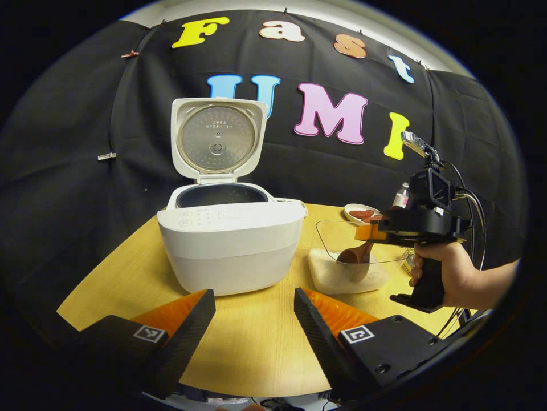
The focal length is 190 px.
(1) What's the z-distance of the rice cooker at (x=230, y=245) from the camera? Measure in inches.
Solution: 8.9in
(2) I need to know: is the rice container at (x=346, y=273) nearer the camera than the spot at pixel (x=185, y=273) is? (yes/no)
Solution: no
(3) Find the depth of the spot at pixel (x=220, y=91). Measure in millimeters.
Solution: 640mm
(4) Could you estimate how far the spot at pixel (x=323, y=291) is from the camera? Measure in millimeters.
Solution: 325mm
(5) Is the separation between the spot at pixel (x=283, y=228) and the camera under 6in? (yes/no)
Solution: no
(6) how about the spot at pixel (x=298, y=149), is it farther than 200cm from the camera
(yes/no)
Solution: no
